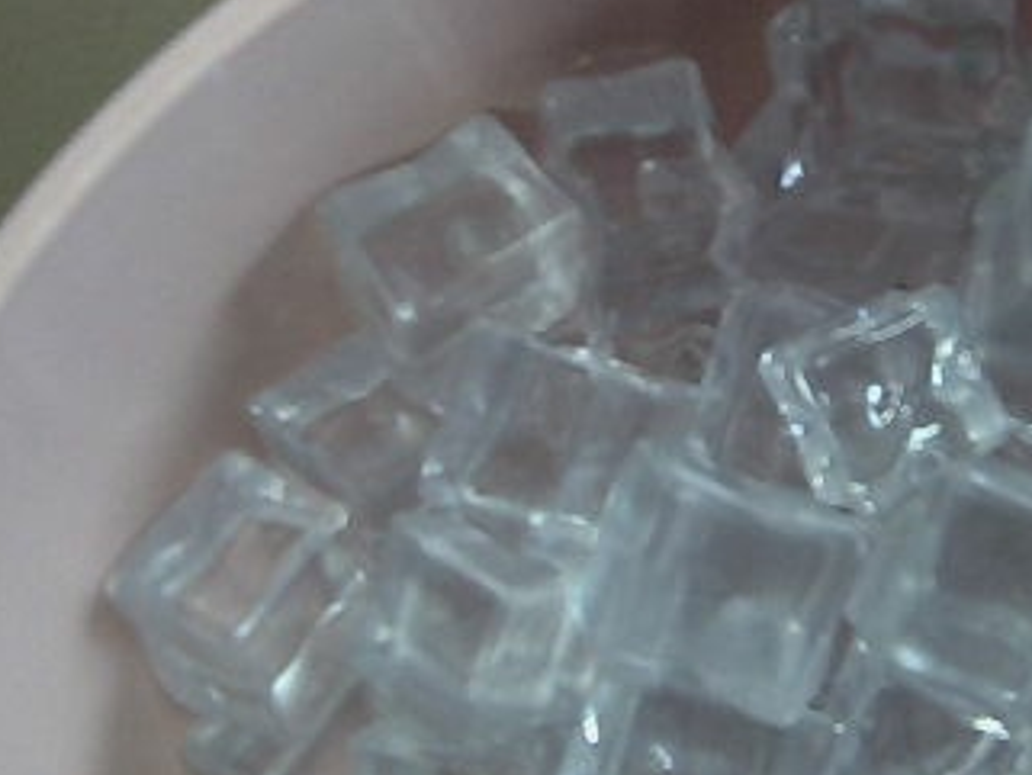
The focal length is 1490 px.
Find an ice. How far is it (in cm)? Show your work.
Position in the image: (451, 236)
Endpoints: (352, 304), (563, 194)
Apparent span = sqrt((563 - 352)^2 + (304 - 194)^2) = 238 px
Actual span: about 2.7 cm
Distance from the camera = focal length * actual span / apparent span = 1490 * 2.7 / 238 = 16.9 cm
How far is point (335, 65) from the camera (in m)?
0.14
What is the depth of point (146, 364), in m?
0.16
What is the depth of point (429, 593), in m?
0.17
